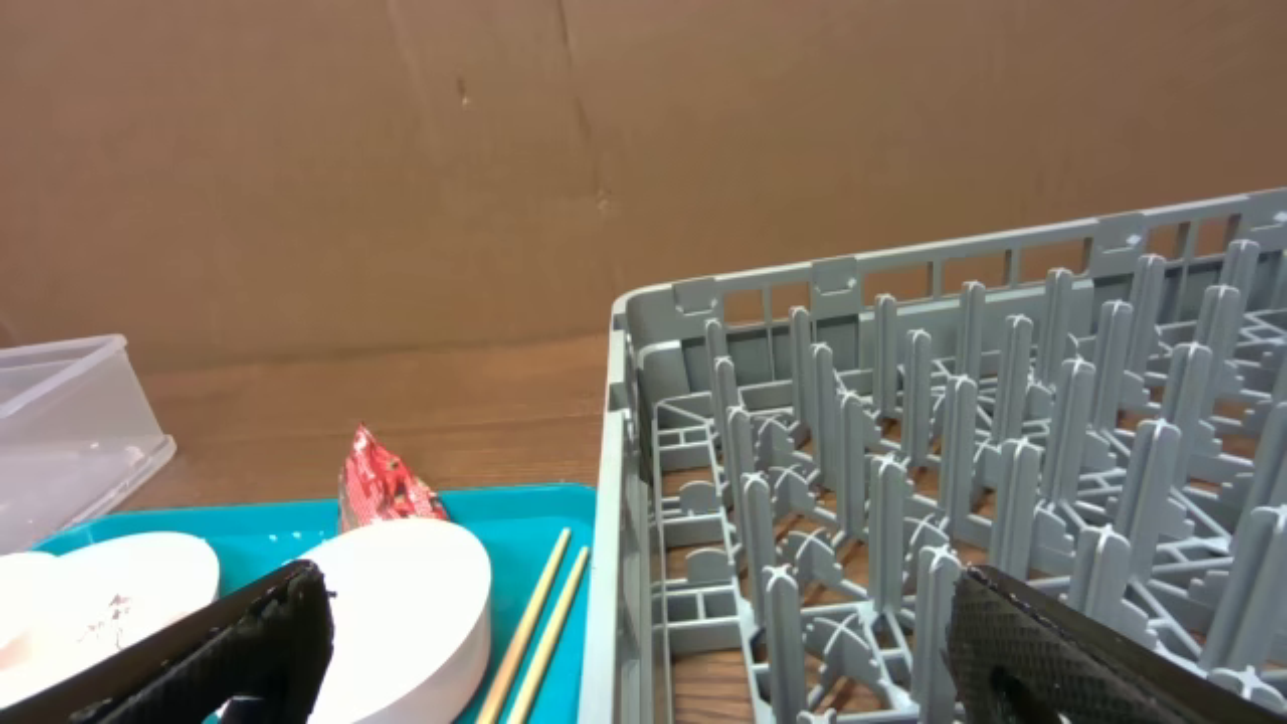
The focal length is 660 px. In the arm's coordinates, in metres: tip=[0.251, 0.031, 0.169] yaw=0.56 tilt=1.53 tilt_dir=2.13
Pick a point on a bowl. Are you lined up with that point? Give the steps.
Bowl: at (393, 594)
Going straight down, the gripper lands: below the picture
Error right in the picture ~ -0.153 m
Error up in the picture ~ 0.172 m
Picture right, in the arm's axes = (cos(yaw), sin(yaw)) = (cos(0.56), sin(0.56)) = (0.847, 0.531)
Picture up, in the arm's axes = (-sin(yaw), cos(yaw)) = (-0.531, 0.847)
Move = error right * picture right + error up * picture up = -0.153 * (0.847, 0.531) + 0.172 * (-0.531, 0.847) = (-0.221, 0.064) m
Goal = tip + move = (0.251, 0.031) + (-0.221, 0.064) = (0.030, 0.095) m
Length of the move = sqrt((-0.221)**2 + 0.064**2) = 0.230 m
Lined up (within 0.02 m)? 0.230 >= 0.02, so no
